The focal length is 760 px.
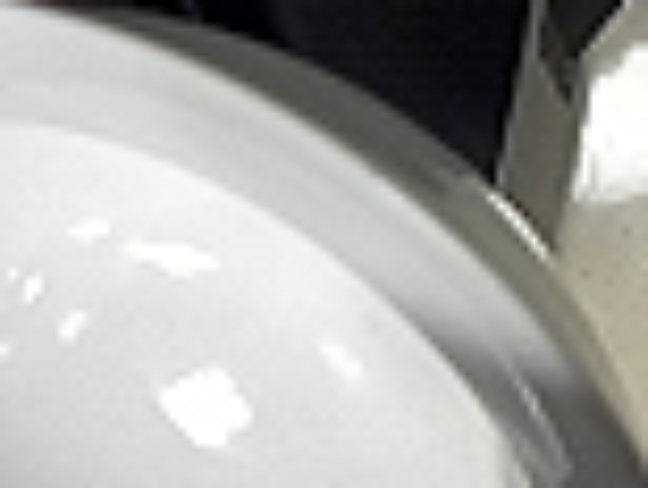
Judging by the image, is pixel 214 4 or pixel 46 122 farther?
pixel 214 4

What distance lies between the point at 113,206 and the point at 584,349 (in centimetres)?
9.7

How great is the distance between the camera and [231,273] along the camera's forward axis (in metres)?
0.162

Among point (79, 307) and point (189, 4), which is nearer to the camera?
point (79, 307)

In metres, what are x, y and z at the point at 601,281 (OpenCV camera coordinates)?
(0.279, 0.039, 0.737)

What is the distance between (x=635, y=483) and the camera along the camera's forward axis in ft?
0.380

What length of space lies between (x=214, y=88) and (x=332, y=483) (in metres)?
0.093

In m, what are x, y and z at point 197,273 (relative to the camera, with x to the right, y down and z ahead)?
(-0.025, 0.006, 0.165)

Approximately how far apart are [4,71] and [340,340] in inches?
3.02

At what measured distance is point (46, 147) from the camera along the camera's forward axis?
15.1 cm

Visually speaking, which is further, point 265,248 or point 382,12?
point 382,12

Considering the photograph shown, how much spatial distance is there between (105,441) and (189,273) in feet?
0.146

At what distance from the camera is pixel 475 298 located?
0.112m

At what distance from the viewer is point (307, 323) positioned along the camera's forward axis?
0.160m

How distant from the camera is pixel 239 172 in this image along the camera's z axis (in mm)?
119

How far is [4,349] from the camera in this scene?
6.98 inches

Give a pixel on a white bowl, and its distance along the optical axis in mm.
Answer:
(96,340), 174 mm

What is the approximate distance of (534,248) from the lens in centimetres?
12.9
